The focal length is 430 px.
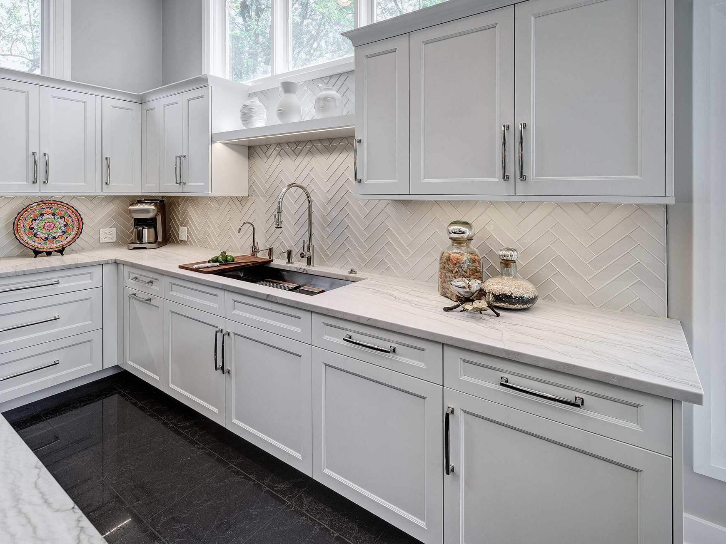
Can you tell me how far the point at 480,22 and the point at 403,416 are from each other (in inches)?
61.7

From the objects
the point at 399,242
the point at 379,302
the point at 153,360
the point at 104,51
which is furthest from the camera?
the point at 104,51

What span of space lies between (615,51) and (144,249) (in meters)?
3.46

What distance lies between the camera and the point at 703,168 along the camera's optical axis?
5.34 ft

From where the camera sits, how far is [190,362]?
8.64 ft

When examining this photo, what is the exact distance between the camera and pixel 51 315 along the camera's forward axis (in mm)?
2894

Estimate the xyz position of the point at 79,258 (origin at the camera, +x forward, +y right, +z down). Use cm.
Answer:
(315, -206, -10)

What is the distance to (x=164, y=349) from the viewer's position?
2.83 meters

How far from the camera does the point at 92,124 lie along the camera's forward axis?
3271 mm

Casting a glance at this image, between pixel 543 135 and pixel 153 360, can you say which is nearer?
pixel 543 135

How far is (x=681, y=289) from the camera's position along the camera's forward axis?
1.68 m

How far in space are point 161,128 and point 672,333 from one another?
11.5 ft

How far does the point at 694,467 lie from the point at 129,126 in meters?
4.13

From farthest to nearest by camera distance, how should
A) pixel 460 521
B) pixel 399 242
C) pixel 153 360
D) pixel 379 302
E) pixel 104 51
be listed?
pixel 104 51, pixel 153 360, pixel 399 242, pixel 379 302, pixel 460 521

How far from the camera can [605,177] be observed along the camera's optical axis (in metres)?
1.51

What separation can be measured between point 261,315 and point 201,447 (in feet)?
2.94

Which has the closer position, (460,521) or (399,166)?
(460,521)

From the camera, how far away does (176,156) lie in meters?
3.24

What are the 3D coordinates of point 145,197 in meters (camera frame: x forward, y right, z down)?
(3.93, -1.96, -0.67)

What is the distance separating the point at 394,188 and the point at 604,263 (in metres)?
0.96

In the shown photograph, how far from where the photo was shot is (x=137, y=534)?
1.78 meters

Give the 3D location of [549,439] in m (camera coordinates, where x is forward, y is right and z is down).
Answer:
(1.32, 0.56, 0.51)

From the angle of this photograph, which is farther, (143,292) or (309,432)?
(143,292)
